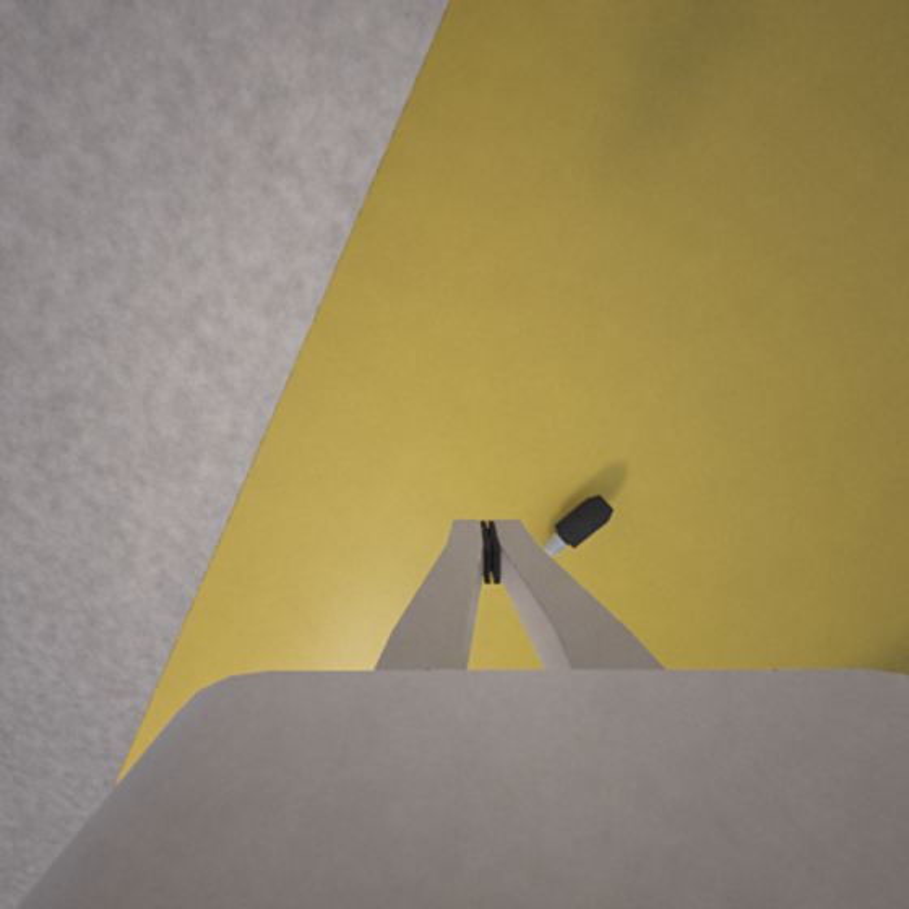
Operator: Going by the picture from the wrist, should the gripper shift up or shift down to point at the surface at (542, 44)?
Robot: Up in the wrist-cam view.
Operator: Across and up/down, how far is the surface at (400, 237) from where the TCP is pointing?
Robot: 4.0 centimeters to the left and 12.4 centimeters up in the gripper's frame.
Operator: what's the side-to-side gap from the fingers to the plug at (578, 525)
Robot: Maybe 5.8 centimeters to the right.
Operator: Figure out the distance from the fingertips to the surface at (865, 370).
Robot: 22.5 centimeters from the fingertips.
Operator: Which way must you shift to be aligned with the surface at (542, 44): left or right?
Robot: Right, I think.
